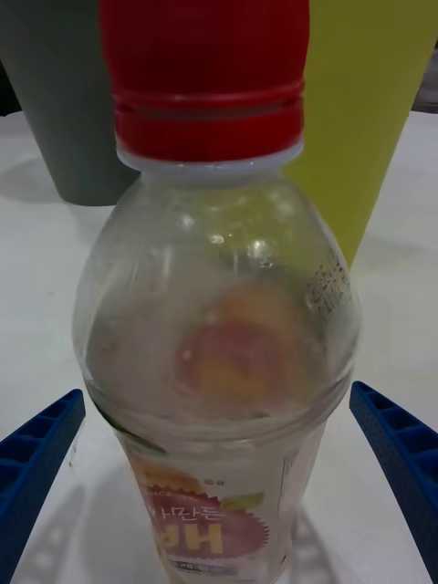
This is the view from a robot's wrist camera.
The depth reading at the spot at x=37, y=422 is 11.8 centimeters.
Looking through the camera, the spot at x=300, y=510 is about 18.6 centimeters away.
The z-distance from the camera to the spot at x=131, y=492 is 19.4 centimeters.
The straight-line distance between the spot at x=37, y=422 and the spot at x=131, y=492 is 10.2 centimeters.
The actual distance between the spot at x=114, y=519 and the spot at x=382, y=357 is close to 20.6 centimeters.
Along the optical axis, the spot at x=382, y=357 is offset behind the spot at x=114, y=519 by 8.1 centimeters.
